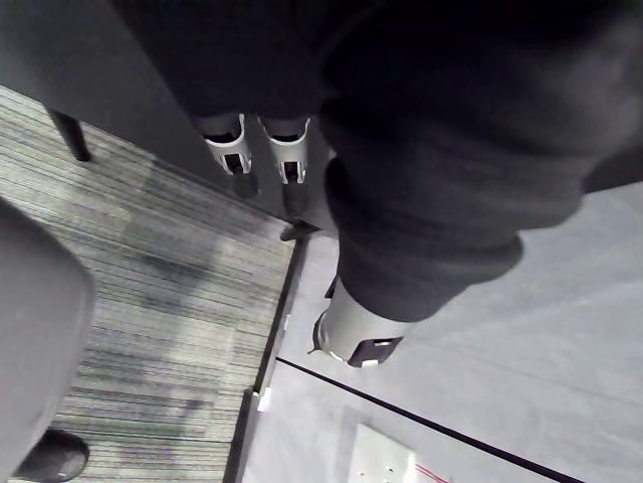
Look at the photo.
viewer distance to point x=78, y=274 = 99 millimeters
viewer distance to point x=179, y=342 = 561 millimeters
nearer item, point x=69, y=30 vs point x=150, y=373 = point x=69, y=30
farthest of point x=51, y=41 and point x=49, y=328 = point x=51, y=41
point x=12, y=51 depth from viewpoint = 210 millimeters
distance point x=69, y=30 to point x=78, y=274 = 195 millimeters
